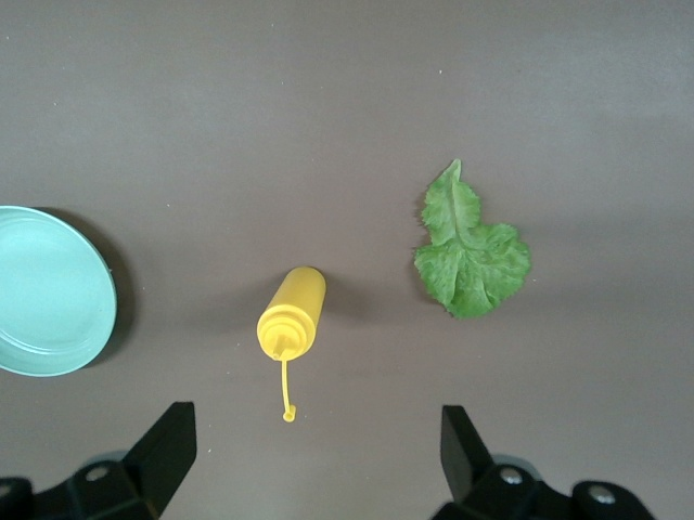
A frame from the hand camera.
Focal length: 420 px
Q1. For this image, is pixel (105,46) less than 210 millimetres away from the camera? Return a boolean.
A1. false

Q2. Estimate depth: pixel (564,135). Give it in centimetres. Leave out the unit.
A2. 43.2

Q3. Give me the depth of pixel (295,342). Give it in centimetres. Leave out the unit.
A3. 33.1

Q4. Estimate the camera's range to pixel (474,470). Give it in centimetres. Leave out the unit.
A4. 11.3

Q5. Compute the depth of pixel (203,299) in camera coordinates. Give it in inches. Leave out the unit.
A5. 19.1

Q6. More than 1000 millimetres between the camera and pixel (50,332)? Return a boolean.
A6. false

